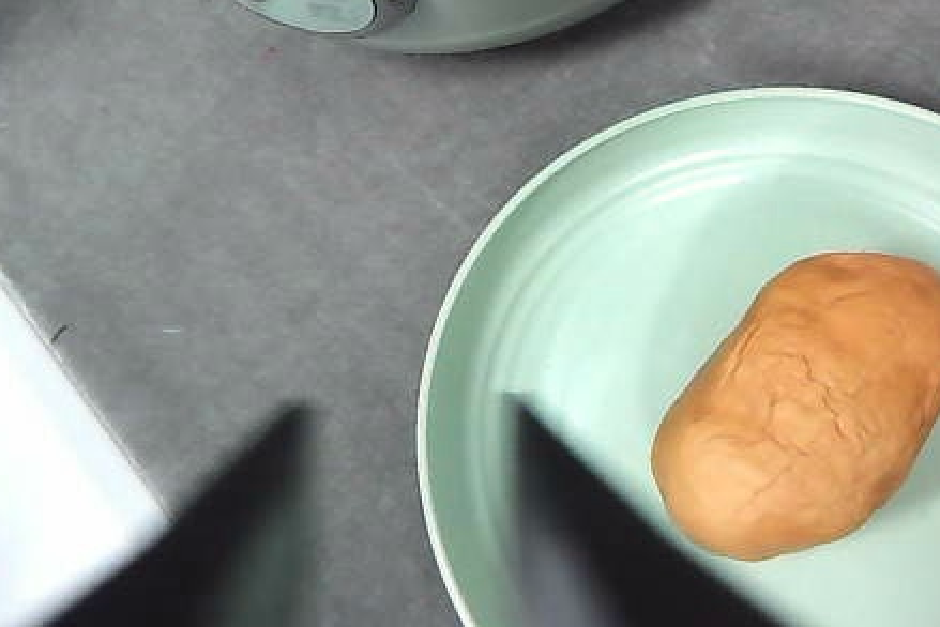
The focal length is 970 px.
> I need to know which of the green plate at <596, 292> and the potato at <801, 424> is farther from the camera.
the green plate
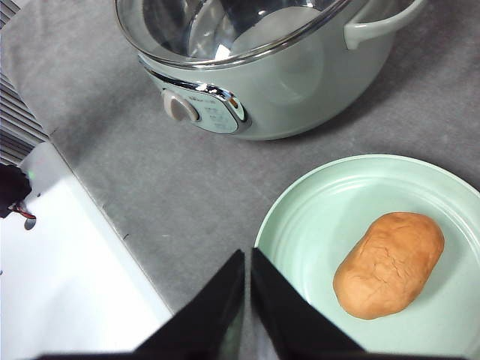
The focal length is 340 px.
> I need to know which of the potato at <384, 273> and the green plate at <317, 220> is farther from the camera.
the green plate
